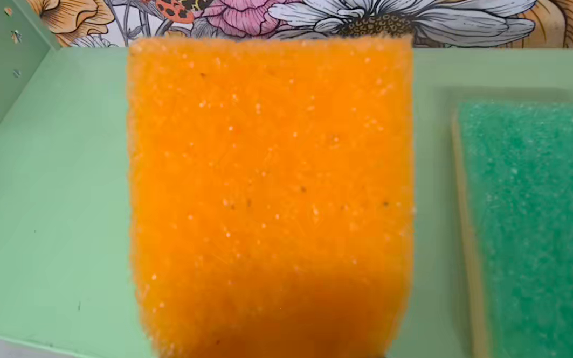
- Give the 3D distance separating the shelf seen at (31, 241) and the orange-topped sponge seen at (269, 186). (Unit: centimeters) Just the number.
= 18.8
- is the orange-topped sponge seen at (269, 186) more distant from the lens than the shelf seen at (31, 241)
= No
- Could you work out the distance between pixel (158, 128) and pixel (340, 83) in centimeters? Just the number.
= 4.2
